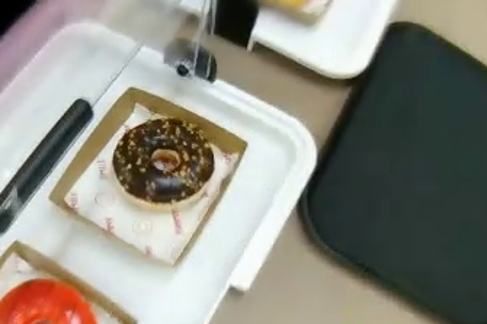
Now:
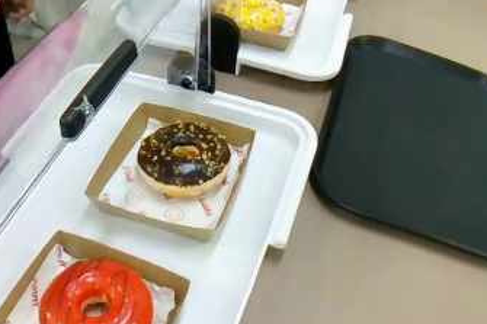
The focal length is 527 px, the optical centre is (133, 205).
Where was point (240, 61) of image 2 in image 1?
[254, 39]
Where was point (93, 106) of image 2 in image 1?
[22, 199]
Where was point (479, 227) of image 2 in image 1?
[465, 289]
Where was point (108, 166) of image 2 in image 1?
[82, 159]
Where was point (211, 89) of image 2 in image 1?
[211, 78]
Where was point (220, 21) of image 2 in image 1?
out of view
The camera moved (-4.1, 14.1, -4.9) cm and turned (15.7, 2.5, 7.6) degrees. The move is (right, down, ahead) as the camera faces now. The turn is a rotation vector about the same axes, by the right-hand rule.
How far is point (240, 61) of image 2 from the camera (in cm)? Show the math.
Same point in image 1: (254, 39)
Lens distortion: too large to triangulate
Depth ≈ 64.1 cm
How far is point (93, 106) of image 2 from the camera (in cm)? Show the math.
Same point in image 1: (22, 199)
Lens distortion: small
With the camera's turn undone = (22, 199) rotated by (-15.7, -2.5, -7.6) degrees = (3, 364)
Shift in y = 364 - 106 = 258 px
Pixels from centre = 364 - 205 = 159 px
Depth = (focal length × move down - pixels from centre × move ahead) / shift = (527 × 14.1 - 159 × (-4.9)) / 258 = (7430.7 - (-779.1)) / 258 = 8209.8 / 258 = 31.8 cm
